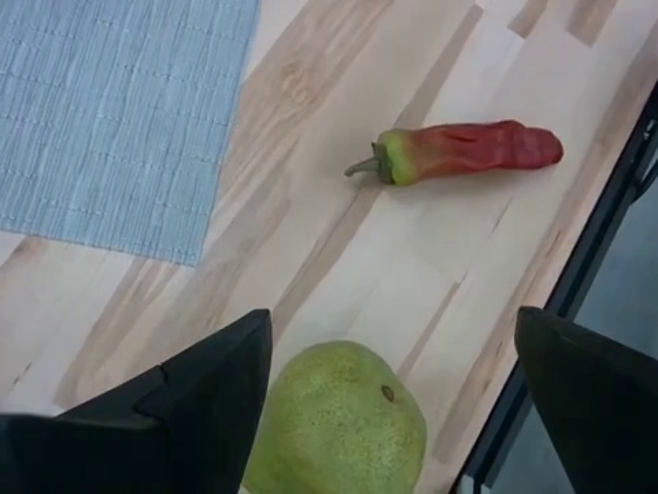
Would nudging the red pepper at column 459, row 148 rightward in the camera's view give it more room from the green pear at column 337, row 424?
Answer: yes
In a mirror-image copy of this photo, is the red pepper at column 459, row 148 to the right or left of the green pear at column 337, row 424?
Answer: left
